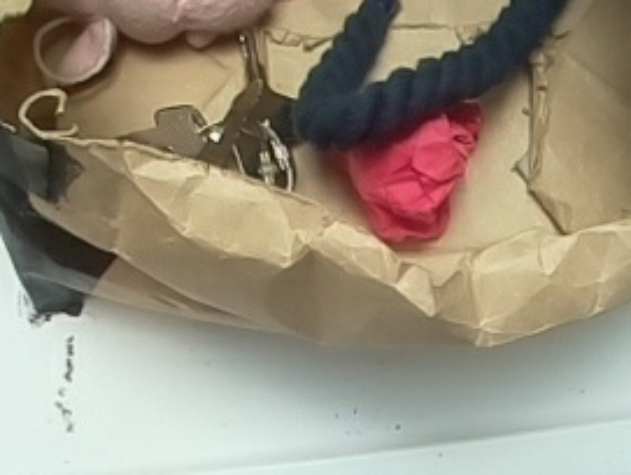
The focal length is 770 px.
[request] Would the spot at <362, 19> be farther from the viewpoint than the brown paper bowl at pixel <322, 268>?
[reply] yes
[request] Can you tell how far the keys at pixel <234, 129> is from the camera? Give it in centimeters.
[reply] 29.9 cm.
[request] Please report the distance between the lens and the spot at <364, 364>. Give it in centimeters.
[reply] It's roughly 28.4 cm from the lens.
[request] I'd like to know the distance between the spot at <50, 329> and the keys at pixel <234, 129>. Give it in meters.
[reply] approx 0.104 m
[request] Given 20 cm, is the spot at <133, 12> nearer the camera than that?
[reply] no
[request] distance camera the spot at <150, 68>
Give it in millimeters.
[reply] The camera is 311 mm from the spot at <150, 68>.
